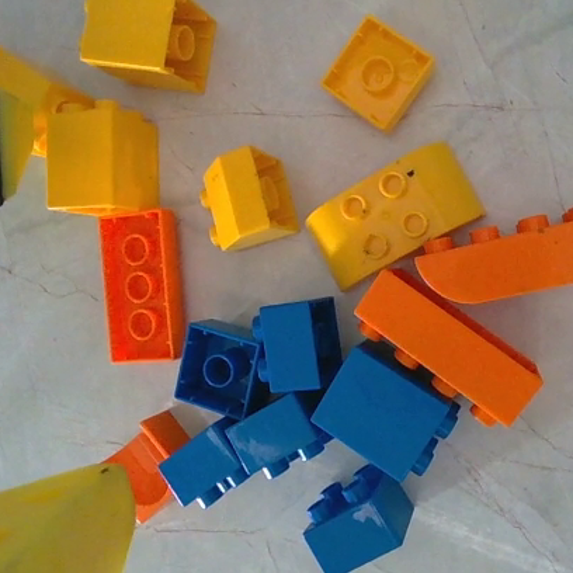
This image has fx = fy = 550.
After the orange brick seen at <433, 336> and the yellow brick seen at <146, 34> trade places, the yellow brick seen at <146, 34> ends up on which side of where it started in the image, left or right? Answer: right
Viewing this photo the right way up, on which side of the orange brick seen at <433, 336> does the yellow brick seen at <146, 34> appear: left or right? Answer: left
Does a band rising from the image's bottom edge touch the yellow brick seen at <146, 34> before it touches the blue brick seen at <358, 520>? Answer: no
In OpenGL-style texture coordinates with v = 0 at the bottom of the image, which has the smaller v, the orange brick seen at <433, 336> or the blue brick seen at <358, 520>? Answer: the blue brick
